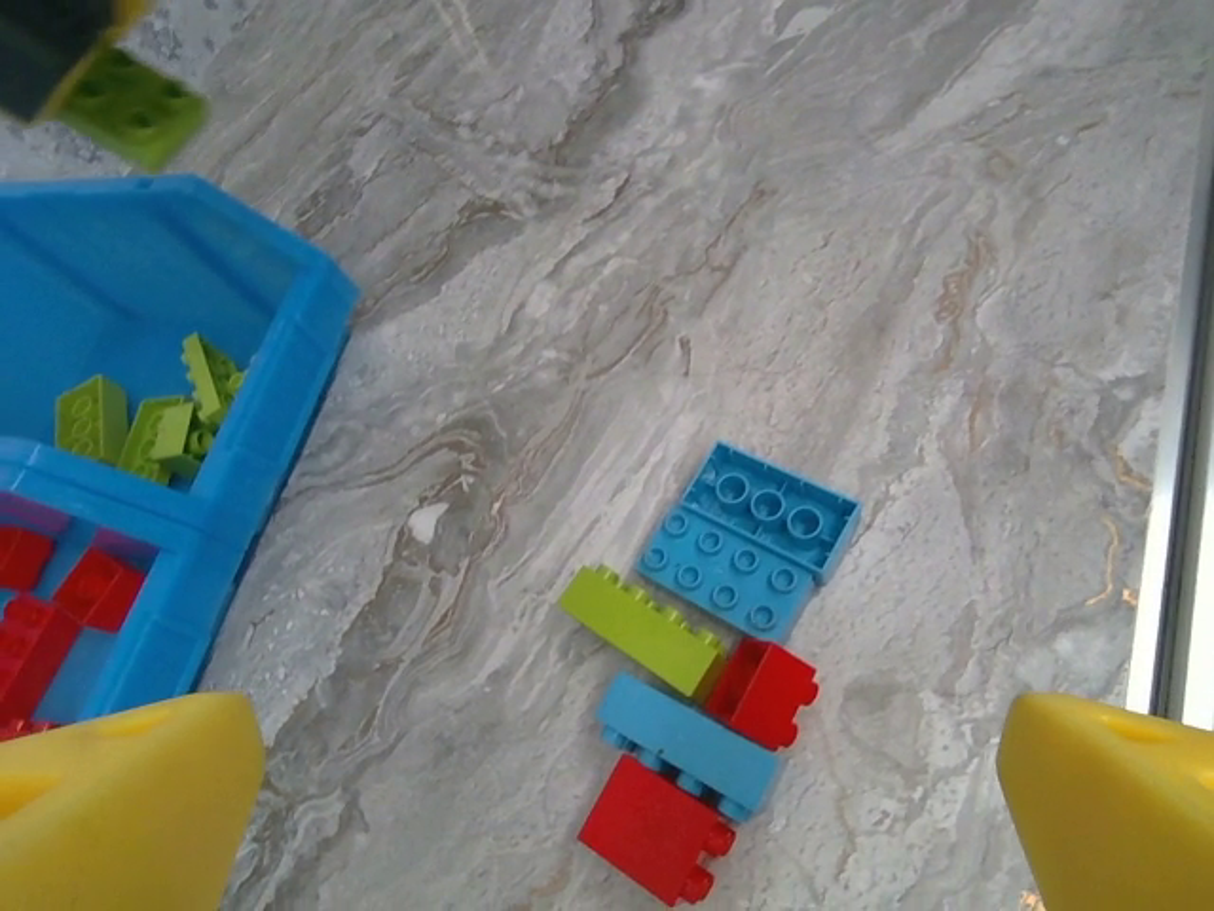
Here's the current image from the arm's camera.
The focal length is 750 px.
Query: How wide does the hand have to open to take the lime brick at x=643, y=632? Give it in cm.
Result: About 2.2 cm.
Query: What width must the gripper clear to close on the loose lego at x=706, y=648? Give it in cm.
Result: About 2.3 cm.
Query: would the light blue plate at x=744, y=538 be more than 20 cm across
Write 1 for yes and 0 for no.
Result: 0
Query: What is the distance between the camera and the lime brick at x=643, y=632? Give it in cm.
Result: About 27.5 cm.
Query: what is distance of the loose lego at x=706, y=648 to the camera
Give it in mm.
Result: About 266 mm.
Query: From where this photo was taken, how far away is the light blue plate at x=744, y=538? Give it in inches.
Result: About 11.4 in.
